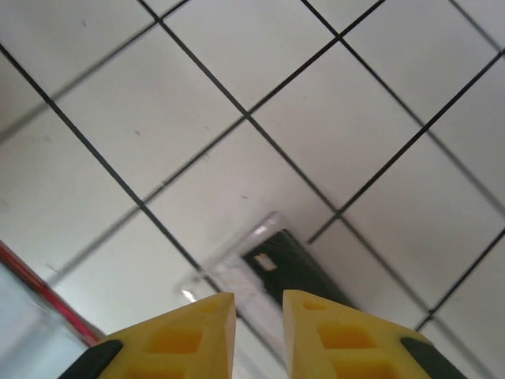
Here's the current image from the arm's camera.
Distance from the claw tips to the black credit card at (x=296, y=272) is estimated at 8 cm.
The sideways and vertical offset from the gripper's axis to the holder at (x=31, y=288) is 15 cm to the left and 7 cm down.
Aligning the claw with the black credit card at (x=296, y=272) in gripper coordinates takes 2 cm to the right and 4 cm down.
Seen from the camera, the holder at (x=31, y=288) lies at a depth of 20 cm.
